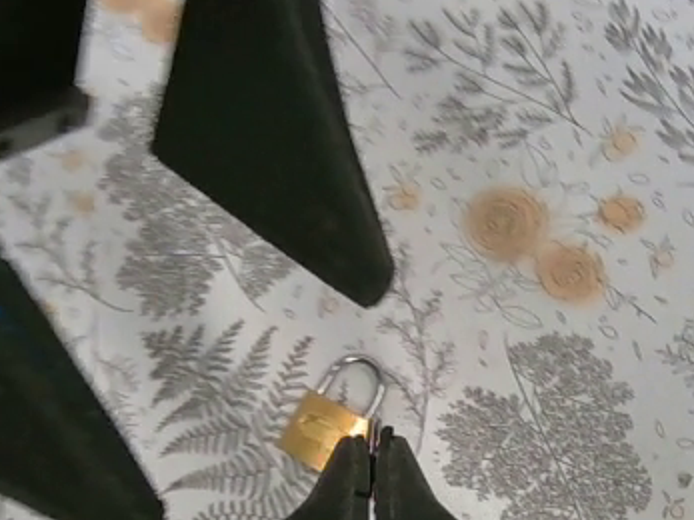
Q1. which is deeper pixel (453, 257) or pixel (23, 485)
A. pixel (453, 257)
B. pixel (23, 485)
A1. A

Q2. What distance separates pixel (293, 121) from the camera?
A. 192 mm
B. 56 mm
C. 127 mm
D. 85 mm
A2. A

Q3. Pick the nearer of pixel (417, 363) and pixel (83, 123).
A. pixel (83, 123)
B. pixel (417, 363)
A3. A

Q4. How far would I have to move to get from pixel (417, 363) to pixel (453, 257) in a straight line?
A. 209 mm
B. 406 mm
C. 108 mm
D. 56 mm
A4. D

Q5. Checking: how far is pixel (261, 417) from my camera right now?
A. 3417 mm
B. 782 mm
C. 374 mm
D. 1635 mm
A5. C

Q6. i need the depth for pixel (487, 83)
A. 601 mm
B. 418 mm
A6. B

